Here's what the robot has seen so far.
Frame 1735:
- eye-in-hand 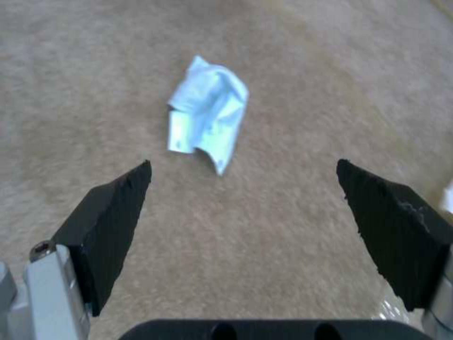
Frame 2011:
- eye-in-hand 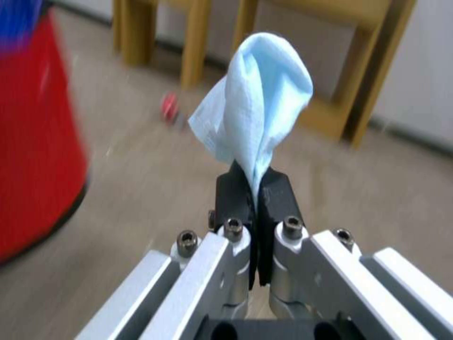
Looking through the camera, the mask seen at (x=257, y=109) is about 4 inches away.
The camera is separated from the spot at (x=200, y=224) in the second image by 21 inches.
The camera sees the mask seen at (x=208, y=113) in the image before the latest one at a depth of 11 inches.
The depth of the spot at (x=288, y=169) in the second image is 33 inches.
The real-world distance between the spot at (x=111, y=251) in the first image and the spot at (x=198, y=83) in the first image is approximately 8 inches.
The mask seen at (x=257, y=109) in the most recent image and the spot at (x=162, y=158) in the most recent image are 25 inches apart.
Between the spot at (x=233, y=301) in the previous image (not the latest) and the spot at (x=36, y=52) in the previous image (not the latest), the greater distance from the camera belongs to the spot at (x=36, y=52) in the previous image (not the latest).
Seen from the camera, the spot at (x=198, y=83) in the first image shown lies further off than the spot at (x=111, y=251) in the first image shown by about 7 inches.
